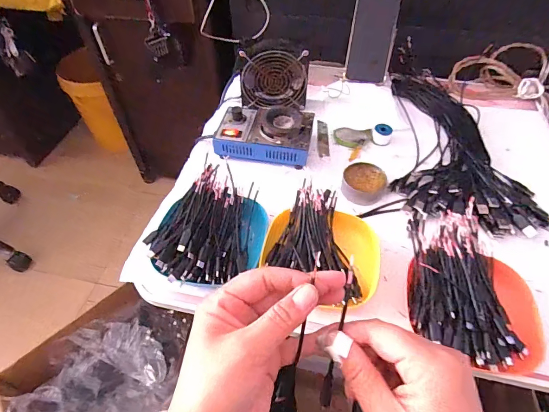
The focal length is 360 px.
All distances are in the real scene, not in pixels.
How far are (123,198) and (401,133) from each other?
3.068 ft

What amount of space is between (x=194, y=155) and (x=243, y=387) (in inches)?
17.62

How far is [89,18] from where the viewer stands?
0.83 meters

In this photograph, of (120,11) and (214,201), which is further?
(120,11)

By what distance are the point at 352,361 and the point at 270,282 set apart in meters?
0.07

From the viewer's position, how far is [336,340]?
0.24 m

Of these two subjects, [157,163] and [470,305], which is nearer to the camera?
[470,305]

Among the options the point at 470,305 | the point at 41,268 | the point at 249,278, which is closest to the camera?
the point at 249,278

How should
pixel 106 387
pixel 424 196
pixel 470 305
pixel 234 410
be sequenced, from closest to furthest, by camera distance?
pixel 234 410 < pixel 470 305 < pixel 424 196 < pixel 106 387

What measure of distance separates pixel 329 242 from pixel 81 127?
4.122 feet

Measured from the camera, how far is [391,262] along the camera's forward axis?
45.8 centimetres

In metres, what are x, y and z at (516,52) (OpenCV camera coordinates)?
(0.439, -0.278, 0.660)

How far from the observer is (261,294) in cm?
25.6

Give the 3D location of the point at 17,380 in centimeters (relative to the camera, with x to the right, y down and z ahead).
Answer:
(-44.8, 30.4, 63.5)

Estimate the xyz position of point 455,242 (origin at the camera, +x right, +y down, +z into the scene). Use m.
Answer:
(0.212, 0.043, 0.425)

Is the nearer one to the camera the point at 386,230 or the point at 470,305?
the point at 470,305

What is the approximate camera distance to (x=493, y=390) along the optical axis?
1.951ft

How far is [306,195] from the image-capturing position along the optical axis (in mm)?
480

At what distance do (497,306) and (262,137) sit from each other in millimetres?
378

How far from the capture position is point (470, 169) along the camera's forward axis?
54.2cm

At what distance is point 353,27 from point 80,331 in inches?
30.17

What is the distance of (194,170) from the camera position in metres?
0.59

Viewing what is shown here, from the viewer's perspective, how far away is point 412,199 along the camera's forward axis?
1.716 feet
